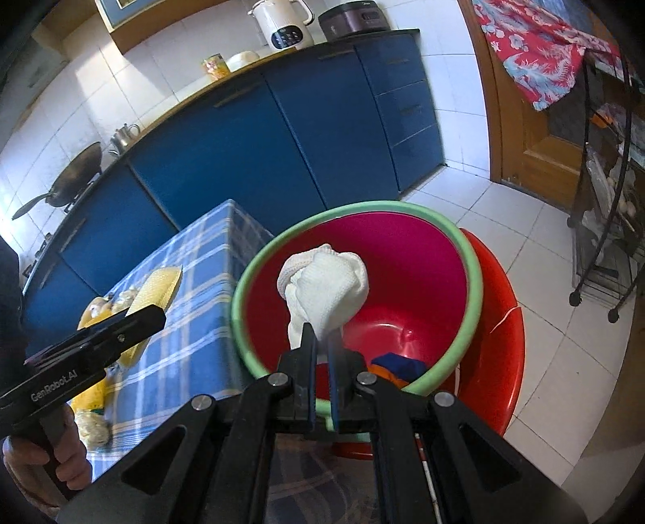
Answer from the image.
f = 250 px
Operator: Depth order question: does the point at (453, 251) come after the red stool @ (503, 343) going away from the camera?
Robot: yes
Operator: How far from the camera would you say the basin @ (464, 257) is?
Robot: 198 mm
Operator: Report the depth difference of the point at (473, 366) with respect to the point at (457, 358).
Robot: 79 mm
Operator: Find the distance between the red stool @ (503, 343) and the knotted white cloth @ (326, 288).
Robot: 190 mm
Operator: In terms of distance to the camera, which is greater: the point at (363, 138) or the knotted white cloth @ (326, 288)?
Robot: the point at (363, 138)
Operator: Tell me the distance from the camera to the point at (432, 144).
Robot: 1059 mm
